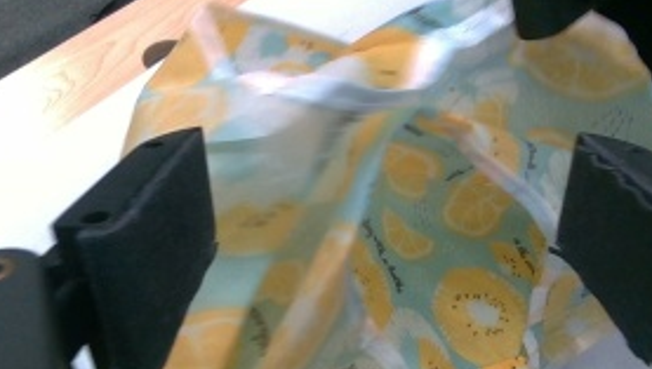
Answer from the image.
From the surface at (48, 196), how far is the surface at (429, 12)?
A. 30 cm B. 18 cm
A. 30 cm
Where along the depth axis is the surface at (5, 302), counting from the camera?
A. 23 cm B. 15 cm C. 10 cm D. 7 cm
D. 7 cm
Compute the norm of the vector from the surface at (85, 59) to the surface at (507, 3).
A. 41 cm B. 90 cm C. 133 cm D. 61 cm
A. 41 cm
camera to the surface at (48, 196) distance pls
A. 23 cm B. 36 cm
B. 36 cm
